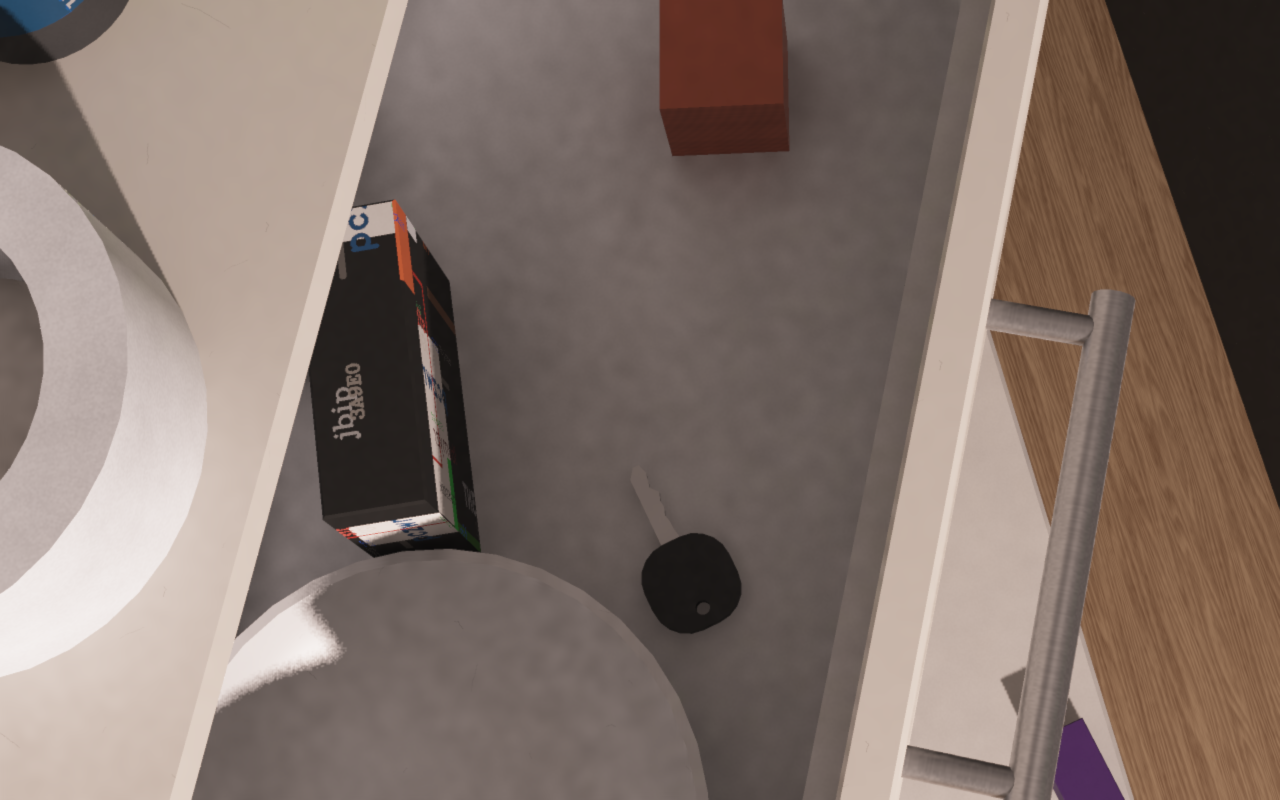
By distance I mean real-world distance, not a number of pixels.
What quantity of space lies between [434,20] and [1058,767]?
1.309 ft

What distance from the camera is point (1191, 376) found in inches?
71.05

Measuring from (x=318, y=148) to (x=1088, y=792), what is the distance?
18.74 inches

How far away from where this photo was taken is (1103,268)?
1.842 metres

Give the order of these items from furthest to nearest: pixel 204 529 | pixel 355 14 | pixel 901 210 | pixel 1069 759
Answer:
1. pixel 1069 759
2. pixel 901 210
3. pixel 355 14
4. pixel 204 529

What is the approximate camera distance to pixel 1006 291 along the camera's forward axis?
1847mm

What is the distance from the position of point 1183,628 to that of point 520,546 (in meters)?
1.300

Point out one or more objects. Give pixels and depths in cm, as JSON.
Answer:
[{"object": "key", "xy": [685, 570], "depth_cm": 55.2}, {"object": "cube", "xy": [723, 76], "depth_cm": 55.6}]

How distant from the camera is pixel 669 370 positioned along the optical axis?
57.2 cm

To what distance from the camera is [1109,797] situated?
79.2 centimetres

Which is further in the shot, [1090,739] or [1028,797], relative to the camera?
[1090,739]

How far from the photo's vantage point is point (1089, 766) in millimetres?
796

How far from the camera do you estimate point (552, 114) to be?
59.8 centimetres

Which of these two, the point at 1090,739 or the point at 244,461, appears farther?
the point at 1090,739

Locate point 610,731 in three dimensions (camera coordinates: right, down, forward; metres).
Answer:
(-0.008, 0.090, 0.536)

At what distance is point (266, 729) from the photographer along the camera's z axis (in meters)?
0.544

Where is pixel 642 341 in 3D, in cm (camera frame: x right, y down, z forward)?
(0.1, -1.7, 57.5)

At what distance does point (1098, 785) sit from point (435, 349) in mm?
385
